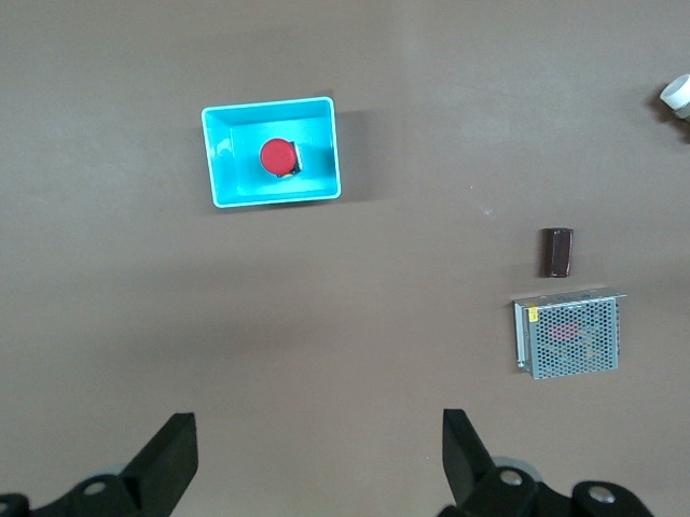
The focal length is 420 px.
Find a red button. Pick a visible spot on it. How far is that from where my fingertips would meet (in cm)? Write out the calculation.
Where the fingertips would meet: pixel (322, 421), depth ~ 16.4 cm
Red button: pixel (278, 153), depth ~ 45.4 cm
Ahead = object depth - fingertip depth = 45.4 - 16.4 = 29.0 cm
Right of the fingertips ~ -6.5 cm
Down from the fingertips ~ -18.2 cm
Distance = sqrt(ahead**2 + right**2 + down**2) = sqrt(29.0**2 + (-6.5)**2 + (-18.2)**2) = 34.8 cm
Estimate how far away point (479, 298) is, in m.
0.558
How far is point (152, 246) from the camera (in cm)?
55.2
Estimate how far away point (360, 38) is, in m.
0.497
